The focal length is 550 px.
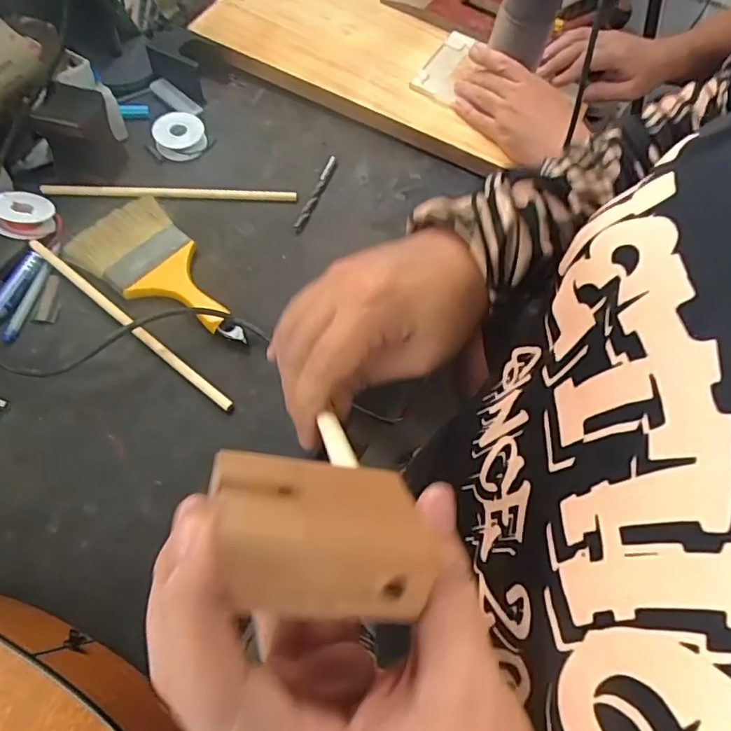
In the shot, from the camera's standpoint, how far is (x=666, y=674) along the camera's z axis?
0.139 meters

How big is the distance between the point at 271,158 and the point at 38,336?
353 millimetres

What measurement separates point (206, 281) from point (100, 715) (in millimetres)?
425

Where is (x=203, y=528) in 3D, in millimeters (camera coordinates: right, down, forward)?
(-43, 43, 147)

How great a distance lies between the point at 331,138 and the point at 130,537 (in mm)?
538

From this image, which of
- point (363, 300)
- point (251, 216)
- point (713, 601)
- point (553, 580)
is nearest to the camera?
point (713, 601)

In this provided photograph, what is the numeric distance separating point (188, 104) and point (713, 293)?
2.439 feet

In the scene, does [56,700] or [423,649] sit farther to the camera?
[56,700]

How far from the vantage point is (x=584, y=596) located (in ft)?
0.566

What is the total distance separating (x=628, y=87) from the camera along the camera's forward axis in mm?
744

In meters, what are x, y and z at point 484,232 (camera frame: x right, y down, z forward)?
(0.062, -0.070, 0.289)

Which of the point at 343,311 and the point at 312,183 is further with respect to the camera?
the point at 312,183

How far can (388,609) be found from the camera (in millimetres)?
168

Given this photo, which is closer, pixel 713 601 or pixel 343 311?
pixel 713 601

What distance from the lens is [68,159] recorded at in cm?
64.5

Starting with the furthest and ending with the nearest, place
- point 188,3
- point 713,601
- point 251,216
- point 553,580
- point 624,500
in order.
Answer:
point 188,3
point 251,216
point 553,580
point 624,500
point 713,601

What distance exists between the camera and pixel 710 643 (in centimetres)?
13.2

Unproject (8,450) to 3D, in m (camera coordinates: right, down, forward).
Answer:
(-0.341, 0.081, 0.528)

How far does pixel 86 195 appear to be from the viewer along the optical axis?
66.4cm

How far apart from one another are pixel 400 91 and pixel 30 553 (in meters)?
0.682

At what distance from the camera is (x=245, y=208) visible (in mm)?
666

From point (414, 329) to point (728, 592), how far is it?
0.560 feet

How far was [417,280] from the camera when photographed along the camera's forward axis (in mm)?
270
